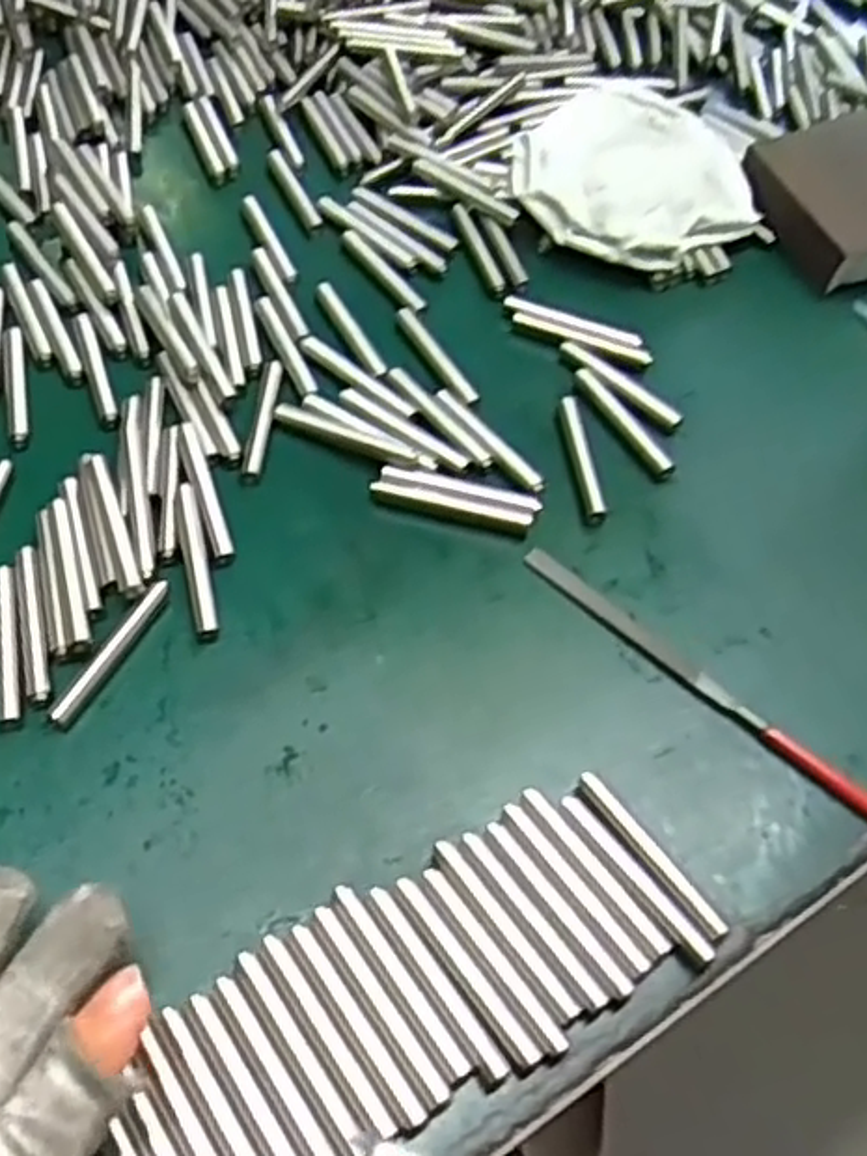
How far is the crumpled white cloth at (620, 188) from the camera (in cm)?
47.9
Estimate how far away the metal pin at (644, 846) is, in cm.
31.0
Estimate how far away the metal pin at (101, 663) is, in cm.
33.8
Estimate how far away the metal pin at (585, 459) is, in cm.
39.7
